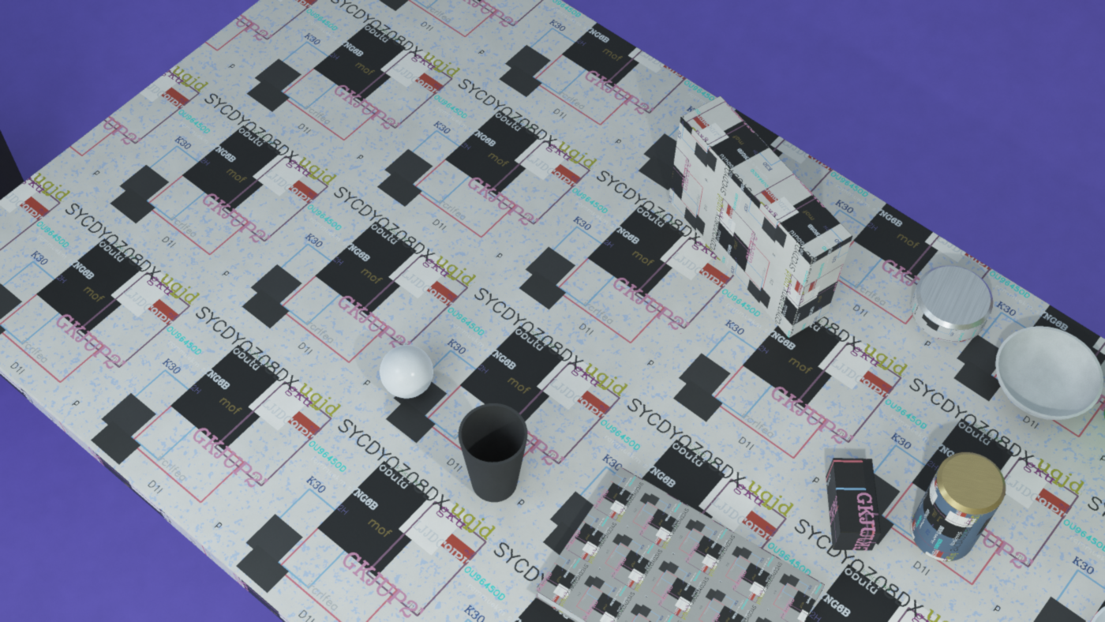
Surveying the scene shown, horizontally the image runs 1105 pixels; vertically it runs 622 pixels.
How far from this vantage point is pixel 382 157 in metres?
1.78

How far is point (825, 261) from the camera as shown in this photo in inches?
60.98

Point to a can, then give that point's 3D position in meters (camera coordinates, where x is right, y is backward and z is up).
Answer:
(957, 506), at (0.385, -1.417, -0.186)

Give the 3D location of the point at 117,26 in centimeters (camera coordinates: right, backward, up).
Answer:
(-78.6, -269.6, 51.4)

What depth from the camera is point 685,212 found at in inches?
68.00

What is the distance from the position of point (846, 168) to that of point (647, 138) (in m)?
0.85

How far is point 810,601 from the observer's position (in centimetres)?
147.2

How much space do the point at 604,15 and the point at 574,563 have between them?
147.8 cm

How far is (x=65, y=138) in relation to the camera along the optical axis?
2.56m

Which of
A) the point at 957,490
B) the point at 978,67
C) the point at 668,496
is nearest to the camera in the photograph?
the point at 957,490

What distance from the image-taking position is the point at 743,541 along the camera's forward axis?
1.50 m

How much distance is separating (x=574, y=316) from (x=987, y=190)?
1145 mm

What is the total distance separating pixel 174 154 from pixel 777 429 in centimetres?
78.0

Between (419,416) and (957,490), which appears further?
(419,416)

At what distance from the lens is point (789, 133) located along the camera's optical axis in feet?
8.51

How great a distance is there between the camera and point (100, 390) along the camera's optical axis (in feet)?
5.26

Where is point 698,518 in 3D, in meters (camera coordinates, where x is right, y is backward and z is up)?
(0.149, -1.517, -0.211)

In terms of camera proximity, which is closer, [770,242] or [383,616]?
[383,616]
